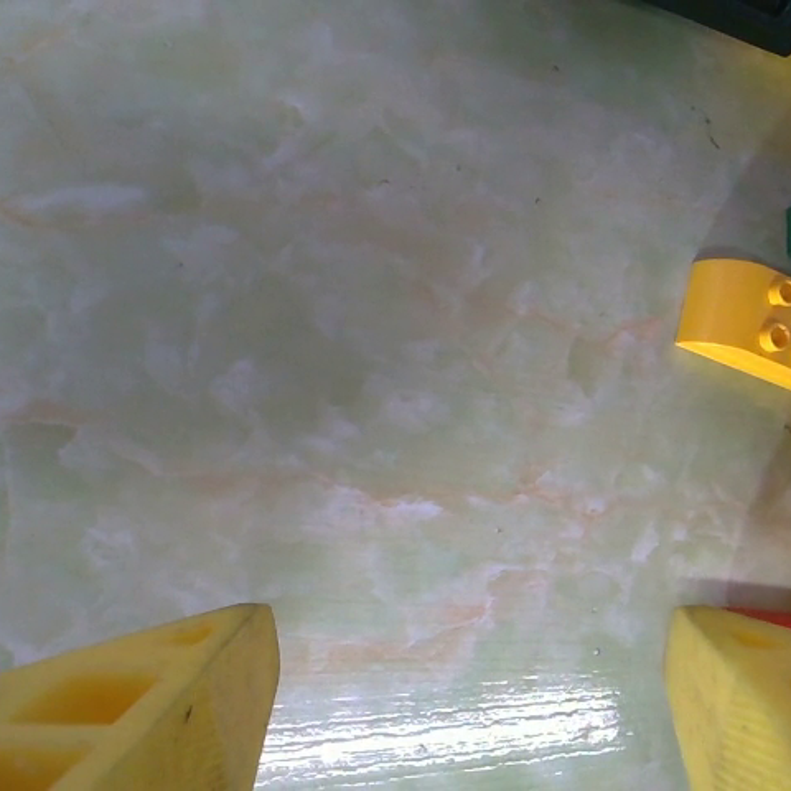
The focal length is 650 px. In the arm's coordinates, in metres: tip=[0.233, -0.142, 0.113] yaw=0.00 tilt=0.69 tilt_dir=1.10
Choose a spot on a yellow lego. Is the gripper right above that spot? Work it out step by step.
Yellow lego: pixel (753, 320)
Going straight down, the gripper lands at: (350, 526)
Gap right in the picture ≈ 0.131 m
Gap up in the picture ≈ 0.068 m
Picture right, in the arm's axes = (cos(yaw), sin(yaw)) = (cos(0.00), sin(0.00)) = (1.000, 0.000)
Picture up, in the arm's axes = (-sin(yaw), cos(yaw)) = (0.000, 1.000)
Move = gap right * picture right + gap up * picture up = 0.131 * (1.000, 0.000) + 0.068 * (0.000, 1.000) = (0.131, 0.068) m
Target = tip + move = (0.233, -0.142) + (0.131, 0.068) = (0.364, -0.074) m
Length of the move = sqrt(0.131^2 + 0.068^2) = 0.148 m
Lined up (within 0.02 m)? 0.148 >= 0.02, so no
